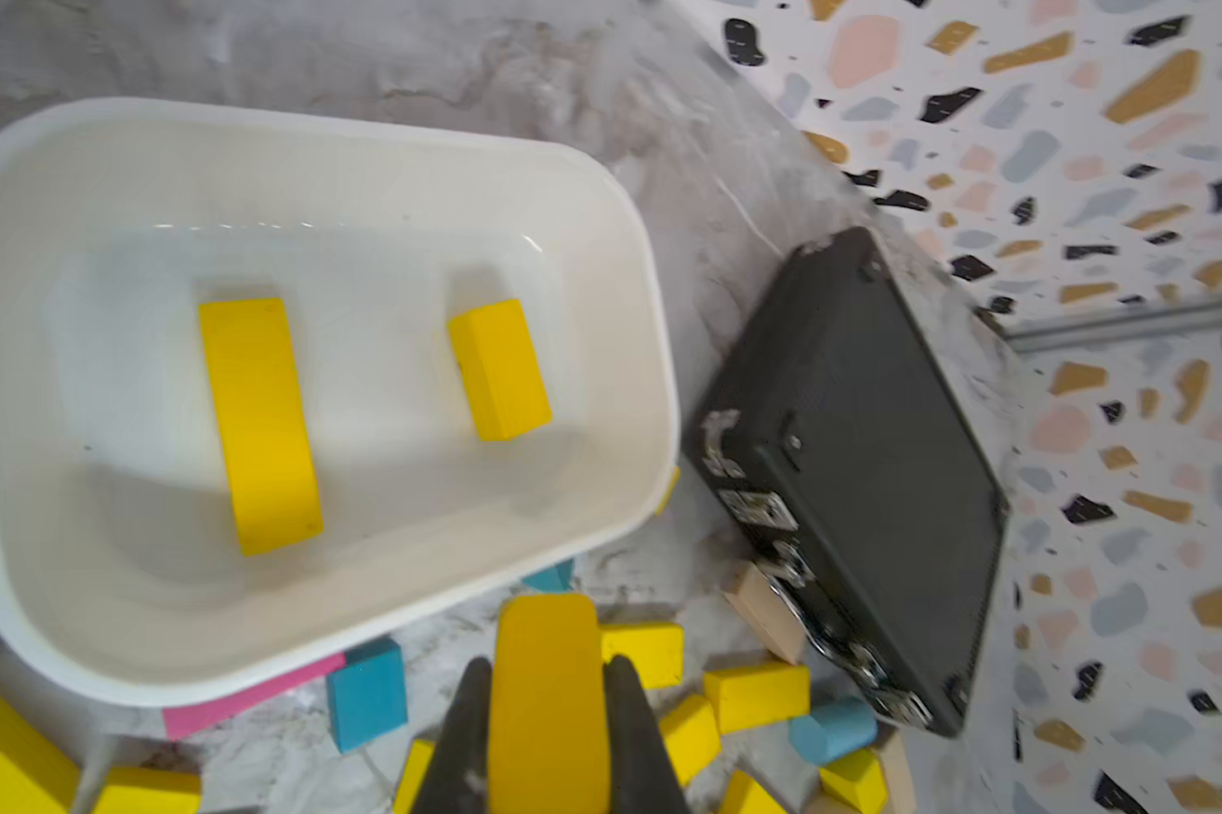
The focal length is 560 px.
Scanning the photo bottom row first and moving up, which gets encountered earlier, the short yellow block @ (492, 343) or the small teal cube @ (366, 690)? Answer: the small teal cube
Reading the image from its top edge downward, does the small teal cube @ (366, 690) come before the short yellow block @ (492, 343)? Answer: no
